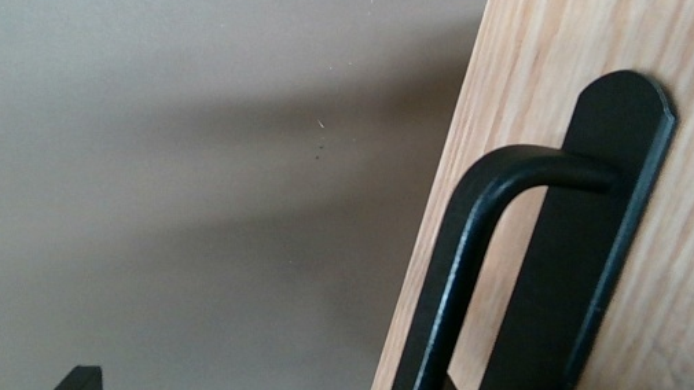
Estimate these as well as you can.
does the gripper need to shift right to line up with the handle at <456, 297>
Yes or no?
yes

